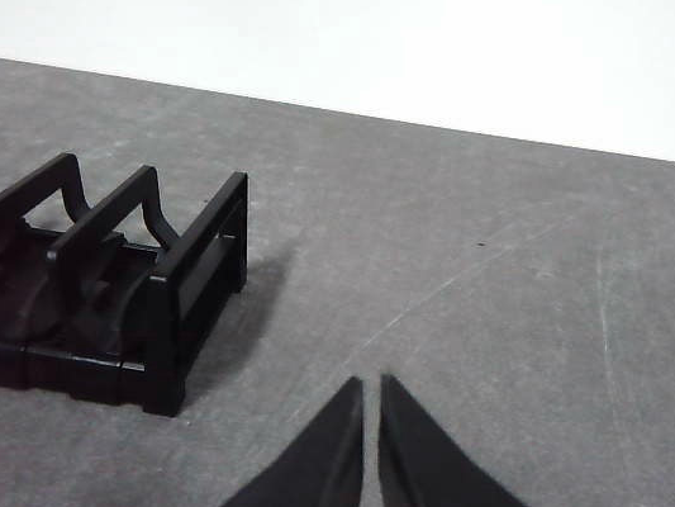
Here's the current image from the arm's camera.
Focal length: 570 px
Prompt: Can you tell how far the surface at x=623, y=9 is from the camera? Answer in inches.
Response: Approximately 24.4 in.

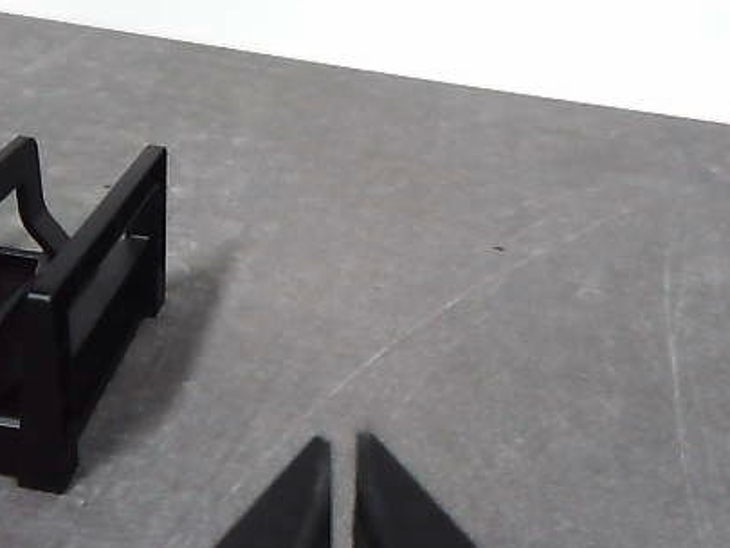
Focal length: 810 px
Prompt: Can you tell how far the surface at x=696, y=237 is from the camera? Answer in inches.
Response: Approximately 20.2 in.

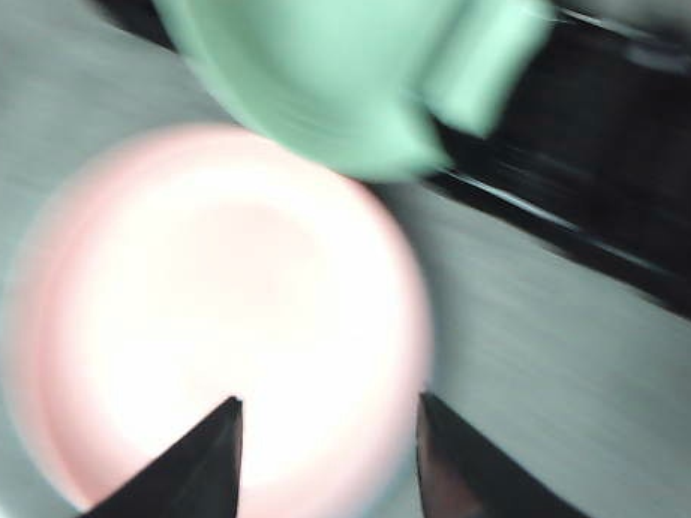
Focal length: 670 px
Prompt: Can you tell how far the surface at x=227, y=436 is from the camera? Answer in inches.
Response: Approximately 4.1 in.

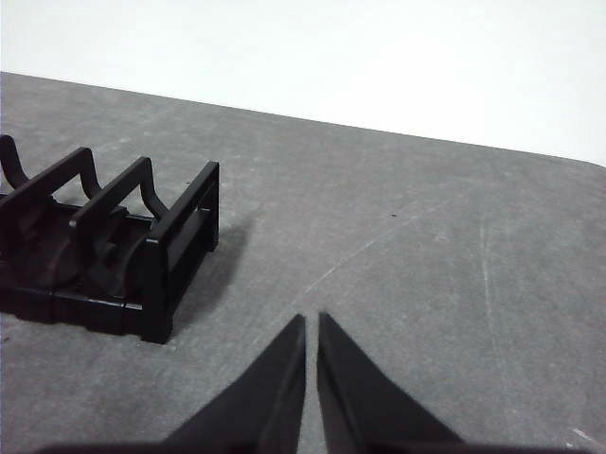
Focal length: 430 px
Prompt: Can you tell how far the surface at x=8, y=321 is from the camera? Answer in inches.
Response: Approximately 10.8 in.

